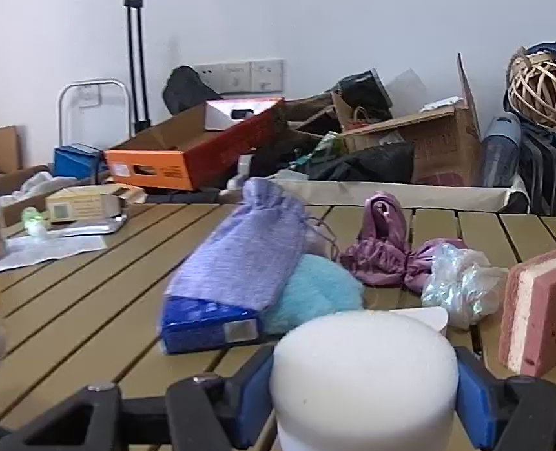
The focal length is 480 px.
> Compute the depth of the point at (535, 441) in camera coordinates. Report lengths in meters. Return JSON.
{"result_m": 0.064}
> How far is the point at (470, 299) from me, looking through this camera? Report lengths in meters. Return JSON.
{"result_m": 0.325}
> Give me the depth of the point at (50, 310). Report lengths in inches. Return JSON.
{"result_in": 16.5}
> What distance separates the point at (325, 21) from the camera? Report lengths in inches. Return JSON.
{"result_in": 45.6}
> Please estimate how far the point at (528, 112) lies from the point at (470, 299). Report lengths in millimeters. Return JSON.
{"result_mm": 812}
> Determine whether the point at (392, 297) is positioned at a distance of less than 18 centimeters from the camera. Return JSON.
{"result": false}
